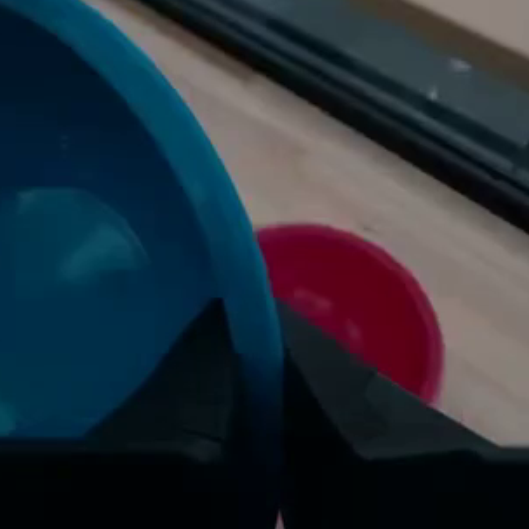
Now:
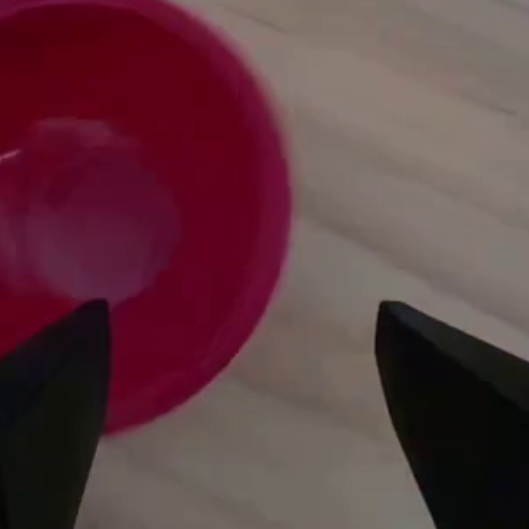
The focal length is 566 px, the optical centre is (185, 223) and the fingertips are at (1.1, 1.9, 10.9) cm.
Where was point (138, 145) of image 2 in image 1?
[345, 319]
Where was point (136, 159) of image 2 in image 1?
[343, 325]
